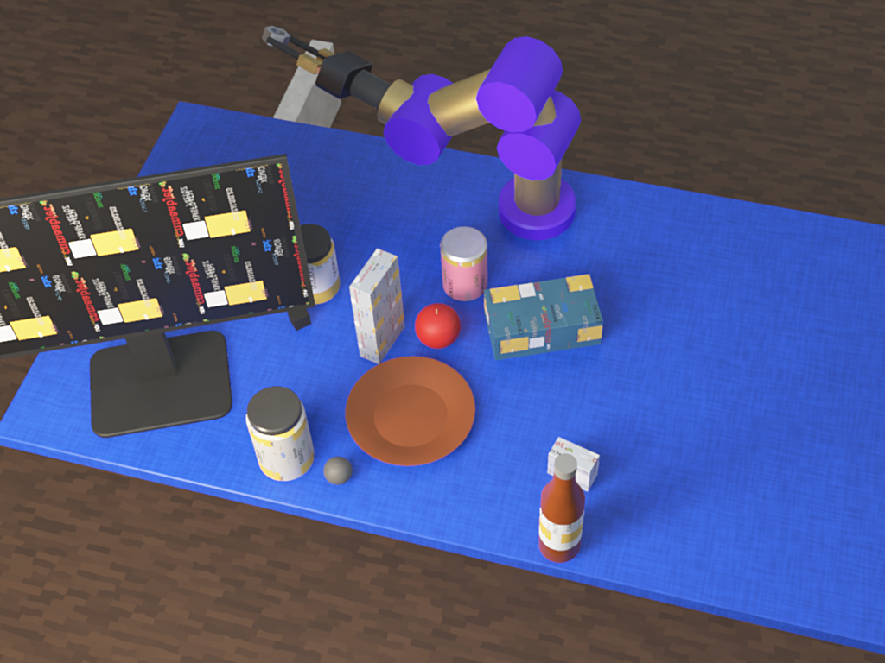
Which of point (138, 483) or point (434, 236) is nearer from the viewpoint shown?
point (434, 236)

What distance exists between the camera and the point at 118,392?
6.700ft

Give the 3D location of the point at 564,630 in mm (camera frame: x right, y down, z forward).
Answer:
(258, 632, 2734)

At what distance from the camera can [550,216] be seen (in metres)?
2.190

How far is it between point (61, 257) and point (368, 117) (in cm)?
196.5

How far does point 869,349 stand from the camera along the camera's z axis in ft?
6.722

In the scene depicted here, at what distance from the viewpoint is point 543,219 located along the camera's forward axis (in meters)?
2.186

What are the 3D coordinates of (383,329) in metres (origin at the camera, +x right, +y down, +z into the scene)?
(-0.092, -0.003, 2.023)

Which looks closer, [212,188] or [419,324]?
[212,188]

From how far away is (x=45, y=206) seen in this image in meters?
1.694

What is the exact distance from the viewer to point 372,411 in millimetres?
2009

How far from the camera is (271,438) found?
1.846 meters

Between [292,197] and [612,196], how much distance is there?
2.312 feet

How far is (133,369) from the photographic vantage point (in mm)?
2066

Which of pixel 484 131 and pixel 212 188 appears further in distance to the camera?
pixel 484 131

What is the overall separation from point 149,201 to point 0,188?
2.011 metres

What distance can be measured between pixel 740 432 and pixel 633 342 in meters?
0.226
